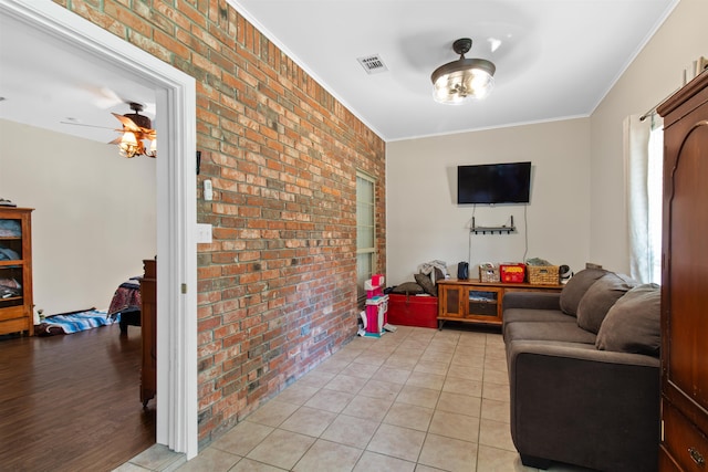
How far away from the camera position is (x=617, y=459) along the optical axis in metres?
1.54

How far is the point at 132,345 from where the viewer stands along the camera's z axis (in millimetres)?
3699

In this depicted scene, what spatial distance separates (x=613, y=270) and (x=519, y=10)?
246 centimetres

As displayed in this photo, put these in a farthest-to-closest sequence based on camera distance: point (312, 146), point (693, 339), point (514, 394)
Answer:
1. point (312, 146)
2. point (514, 394)
3. point (693, 339)

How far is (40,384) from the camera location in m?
2.69

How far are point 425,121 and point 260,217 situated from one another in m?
2.74

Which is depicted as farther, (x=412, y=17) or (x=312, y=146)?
(x=312, y=146)

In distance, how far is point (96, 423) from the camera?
2.13 m

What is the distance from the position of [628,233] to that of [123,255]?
20.9 ft

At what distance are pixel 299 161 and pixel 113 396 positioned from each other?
7.39 feet

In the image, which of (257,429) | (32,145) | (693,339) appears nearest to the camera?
(693,339)

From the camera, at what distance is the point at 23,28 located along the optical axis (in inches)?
50.1

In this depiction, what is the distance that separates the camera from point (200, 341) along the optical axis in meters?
1.84

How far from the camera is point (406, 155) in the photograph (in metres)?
4.89

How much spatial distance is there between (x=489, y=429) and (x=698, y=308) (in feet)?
4.56

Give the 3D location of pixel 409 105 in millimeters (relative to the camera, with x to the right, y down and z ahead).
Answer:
(609, -1423, 3699)

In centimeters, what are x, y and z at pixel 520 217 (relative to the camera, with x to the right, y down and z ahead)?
(212, -24, 432)

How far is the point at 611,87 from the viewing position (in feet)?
10.6

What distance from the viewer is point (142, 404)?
7.76 ft

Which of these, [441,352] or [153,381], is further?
[441,352]

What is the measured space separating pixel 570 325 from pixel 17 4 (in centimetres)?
348

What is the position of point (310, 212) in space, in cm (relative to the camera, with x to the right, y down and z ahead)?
(-38, -20, 297)
